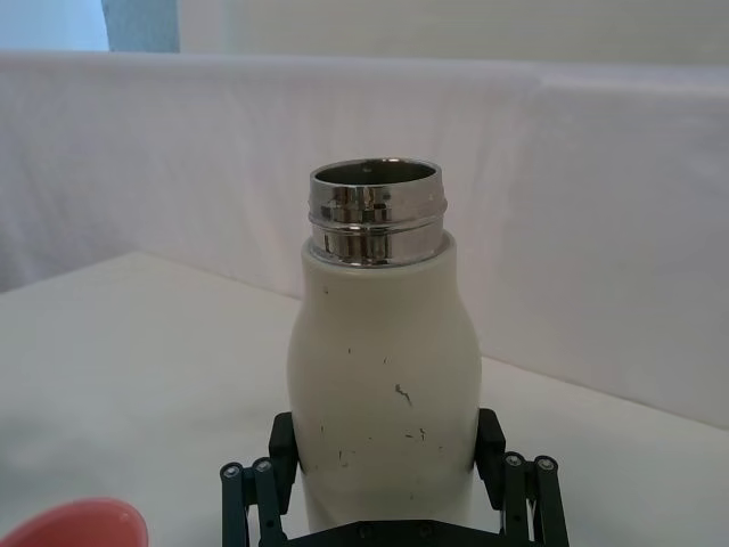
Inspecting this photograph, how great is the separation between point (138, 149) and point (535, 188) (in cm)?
57.1

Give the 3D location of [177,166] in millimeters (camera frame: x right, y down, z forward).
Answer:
(-274, -163, 640)

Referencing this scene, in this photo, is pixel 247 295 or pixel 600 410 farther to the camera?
pixel 247 295

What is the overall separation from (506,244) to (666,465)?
23.4 centimetres

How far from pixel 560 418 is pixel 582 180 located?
0.723 ft

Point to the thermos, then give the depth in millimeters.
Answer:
(382, 353), 126 millimeters

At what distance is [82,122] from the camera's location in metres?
0.711

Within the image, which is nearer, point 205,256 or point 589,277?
point 589,277

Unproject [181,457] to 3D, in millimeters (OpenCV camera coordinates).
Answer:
(-149, 141, 356)

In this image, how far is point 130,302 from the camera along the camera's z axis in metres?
0.608

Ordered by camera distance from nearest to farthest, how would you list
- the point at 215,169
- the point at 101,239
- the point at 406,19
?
the point at 406,19
the point at 215,169
the point at 101,239

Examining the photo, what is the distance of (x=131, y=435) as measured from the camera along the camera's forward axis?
37.7 cm

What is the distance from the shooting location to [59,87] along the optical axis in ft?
2.318

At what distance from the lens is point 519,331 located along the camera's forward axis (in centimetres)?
47.6

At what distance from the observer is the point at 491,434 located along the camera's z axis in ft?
0.508

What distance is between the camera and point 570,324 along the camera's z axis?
0.447 meters

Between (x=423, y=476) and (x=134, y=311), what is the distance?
54.8 centimetres

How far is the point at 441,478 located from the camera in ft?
0.472
